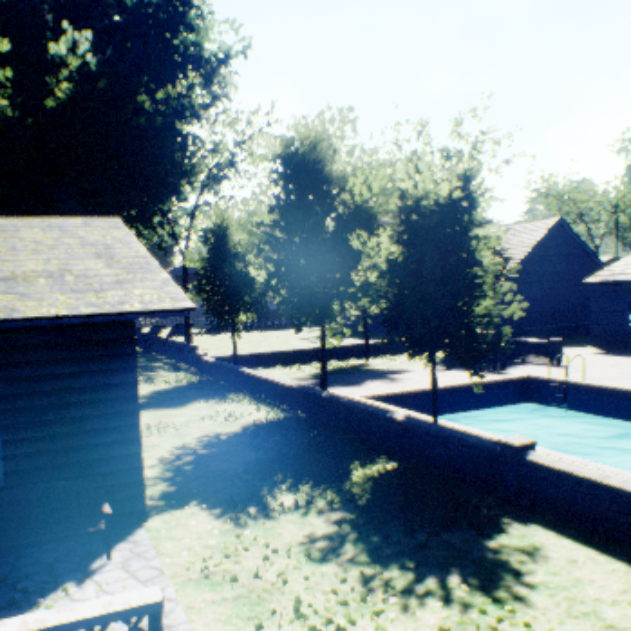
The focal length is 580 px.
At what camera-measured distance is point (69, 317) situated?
23.4 feet

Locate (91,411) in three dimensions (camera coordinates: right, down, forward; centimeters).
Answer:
(-354, 152, 872)

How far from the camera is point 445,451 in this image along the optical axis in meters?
11.5

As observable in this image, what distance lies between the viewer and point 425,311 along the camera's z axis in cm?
1228

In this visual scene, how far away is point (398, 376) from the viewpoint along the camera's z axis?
24115 mm

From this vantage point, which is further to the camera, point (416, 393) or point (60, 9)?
point (60, 9)

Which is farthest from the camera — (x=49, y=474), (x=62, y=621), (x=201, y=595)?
(x=49, y=474)

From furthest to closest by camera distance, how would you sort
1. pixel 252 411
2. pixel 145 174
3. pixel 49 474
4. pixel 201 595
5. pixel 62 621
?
1. pixel 145 174
2. pixel 252 411
3. pixel 49 474
4. pixel 201 595
5. pixel 62 621

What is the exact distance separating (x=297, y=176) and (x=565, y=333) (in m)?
26.3

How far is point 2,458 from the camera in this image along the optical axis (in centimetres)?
815

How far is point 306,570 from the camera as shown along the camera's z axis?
745 cm

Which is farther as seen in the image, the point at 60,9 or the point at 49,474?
the point at 60,9

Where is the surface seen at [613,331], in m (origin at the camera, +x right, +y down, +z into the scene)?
(15.01, 0.93, 31.15)

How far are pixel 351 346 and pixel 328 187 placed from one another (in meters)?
14.3

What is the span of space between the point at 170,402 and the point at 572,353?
794 inches

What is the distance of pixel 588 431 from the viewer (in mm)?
20807

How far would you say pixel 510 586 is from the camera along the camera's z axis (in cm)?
702

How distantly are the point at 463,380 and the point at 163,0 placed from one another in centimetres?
4221

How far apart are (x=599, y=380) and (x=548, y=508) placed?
13.8 meters

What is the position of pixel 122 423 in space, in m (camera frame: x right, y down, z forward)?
(-3.12, 1.75, 8.92)

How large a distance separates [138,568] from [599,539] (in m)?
6.35

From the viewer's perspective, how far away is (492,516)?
9193mm

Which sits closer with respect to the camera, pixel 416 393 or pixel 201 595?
pixel 201 595
